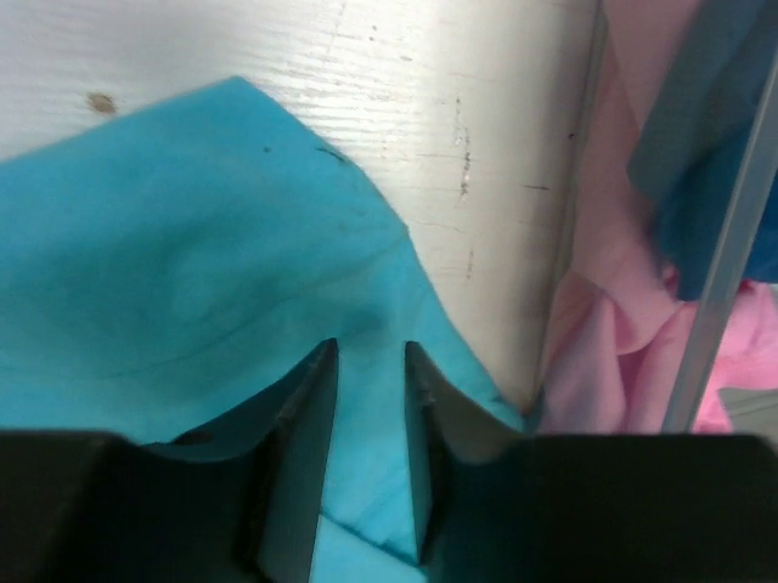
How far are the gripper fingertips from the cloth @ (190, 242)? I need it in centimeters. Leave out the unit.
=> 6.3
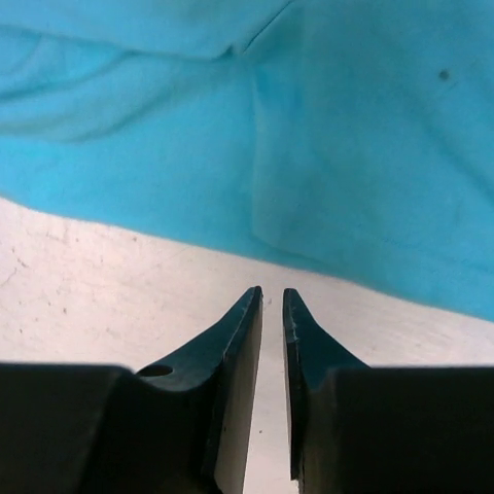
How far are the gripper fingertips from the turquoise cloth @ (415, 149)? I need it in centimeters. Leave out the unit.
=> 7.5
